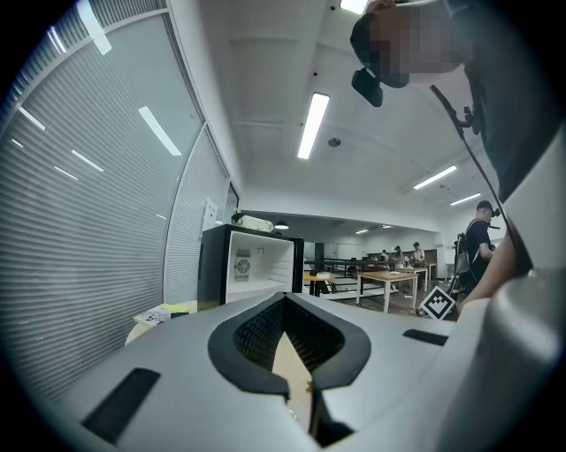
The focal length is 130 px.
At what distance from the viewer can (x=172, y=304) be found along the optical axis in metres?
0.83

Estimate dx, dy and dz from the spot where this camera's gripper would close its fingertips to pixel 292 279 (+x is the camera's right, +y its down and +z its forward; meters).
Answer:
(0.048, 0.233, 0.595)

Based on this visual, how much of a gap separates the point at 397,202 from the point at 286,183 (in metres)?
3.68

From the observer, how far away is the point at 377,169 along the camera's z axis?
126.52 inches

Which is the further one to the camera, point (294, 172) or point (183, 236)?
point (294, 172)

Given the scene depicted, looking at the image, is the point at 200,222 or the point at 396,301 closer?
the point at 200,222

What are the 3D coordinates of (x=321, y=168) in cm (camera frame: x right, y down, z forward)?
(109.8, -165.8, 346.9)

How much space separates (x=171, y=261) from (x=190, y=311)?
487 mm

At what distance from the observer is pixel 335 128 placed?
2310mm

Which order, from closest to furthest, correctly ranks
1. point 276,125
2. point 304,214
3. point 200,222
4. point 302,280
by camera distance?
point 302,280
point 200,222
point 276,125
point 304,214

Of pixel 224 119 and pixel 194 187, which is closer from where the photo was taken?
pixel 194 187

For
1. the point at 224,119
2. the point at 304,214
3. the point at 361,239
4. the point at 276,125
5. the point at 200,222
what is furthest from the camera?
the point at 361,239

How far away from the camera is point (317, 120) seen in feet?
4.93

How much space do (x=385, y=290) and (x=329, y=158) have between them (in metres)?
3.79

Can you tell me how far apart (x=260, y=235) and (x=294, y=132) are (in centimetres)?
283.0

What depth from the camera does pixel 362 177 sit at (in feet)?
11.52

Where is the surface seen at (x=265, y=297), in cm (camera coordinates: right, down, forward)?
(-1.3, 5.4, 9.7)

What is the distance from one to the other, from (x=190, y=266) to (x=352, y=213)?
3.69 m

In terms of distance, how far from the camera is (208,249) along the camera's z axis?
0.57m

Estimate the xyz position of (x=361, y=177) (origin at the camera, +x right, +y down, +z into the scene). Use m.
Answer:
(2.372, -1.517, 3.531)

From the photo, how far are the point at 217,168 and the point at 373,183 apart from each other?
4.22 m

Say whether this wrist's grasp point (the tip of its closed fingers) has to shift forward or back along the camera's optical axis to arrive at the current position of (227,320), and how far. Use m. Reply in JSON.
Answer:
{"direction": "back", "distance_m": 0.045}

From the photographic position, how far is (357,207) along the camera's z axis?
11.259 ft

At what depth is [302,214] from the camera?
10.795 feet

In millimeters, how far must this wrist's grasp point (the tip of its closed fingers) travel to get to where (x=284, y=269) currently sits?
665

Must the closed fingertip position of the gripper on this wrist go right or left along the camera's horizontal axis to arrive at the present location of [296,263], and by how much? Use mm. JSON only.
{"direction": "right", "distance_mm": 73}

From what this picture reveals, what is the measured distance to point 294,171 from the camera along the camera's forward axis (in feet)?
11.21
